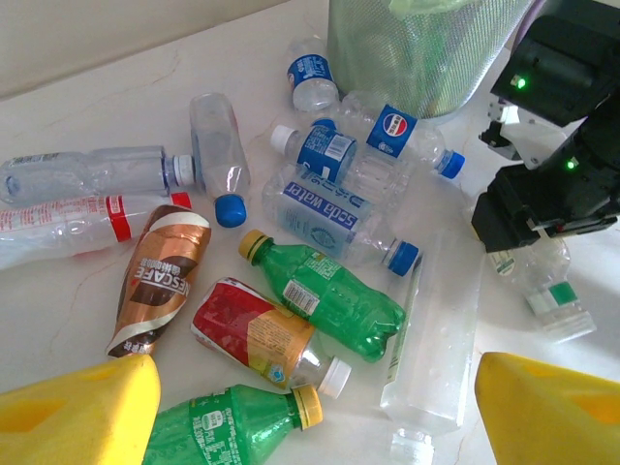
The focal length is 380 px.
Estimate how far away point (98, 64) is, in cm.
54.4
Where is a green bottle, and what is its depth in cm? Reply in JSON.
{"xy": [320, 290], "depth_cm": 31.7}
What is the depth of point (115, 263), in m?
0.38
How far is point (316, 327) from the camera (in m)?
0.33
